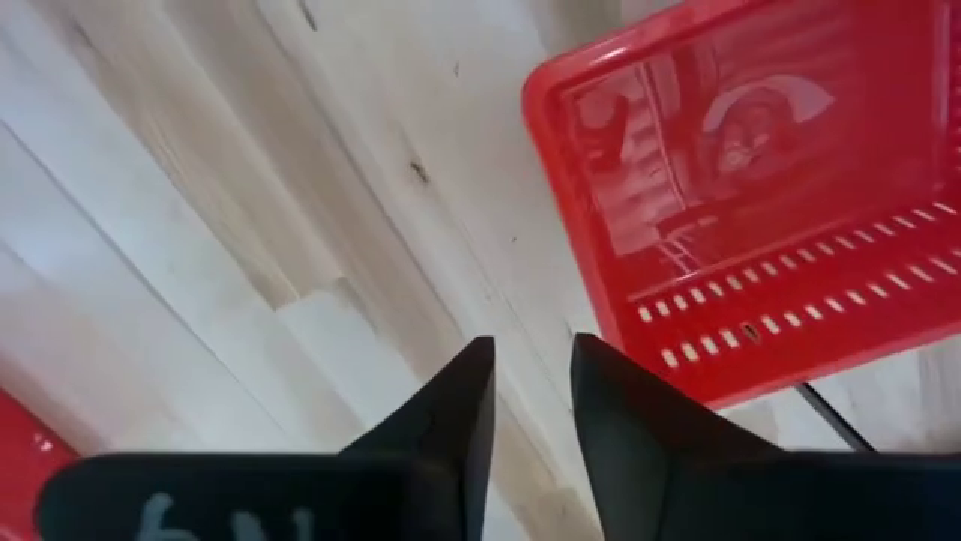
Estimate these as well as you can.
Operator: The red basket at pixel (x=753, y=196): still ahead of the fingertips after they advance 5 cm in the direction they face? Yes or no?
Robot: Yes
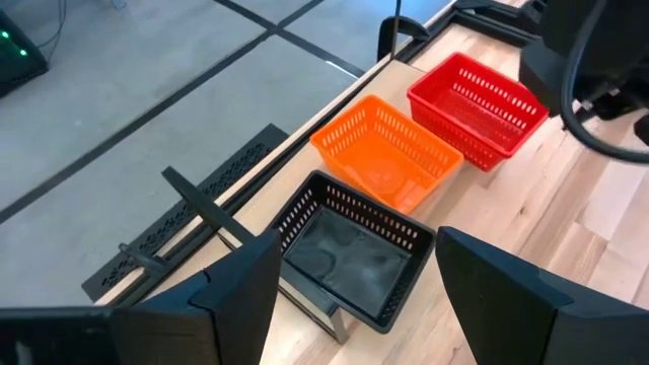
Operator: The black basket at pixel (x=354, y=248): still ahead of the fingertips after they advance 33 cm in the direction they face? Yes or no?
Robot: No
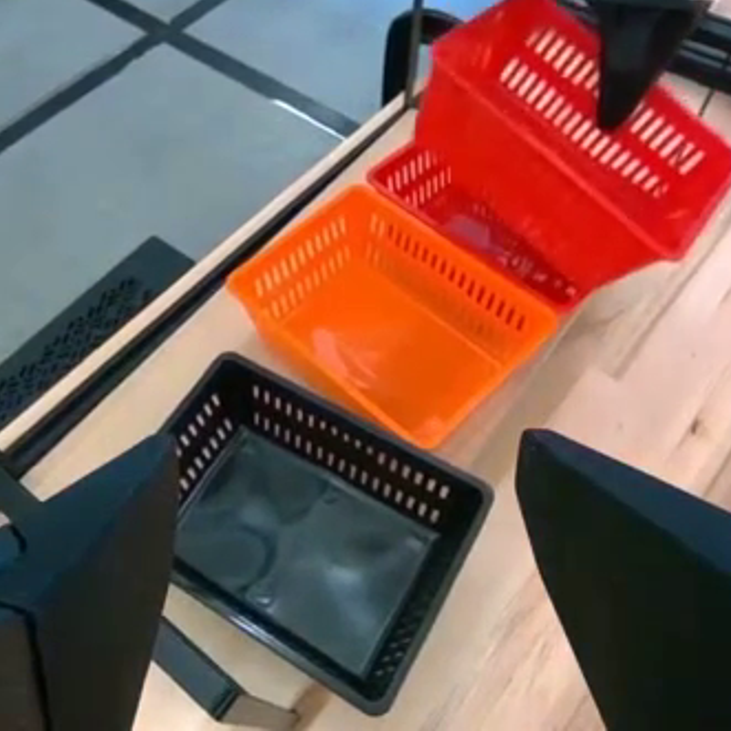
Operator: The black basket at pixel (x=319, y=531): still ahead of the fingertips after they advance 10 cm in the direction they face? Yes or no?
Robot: Yes
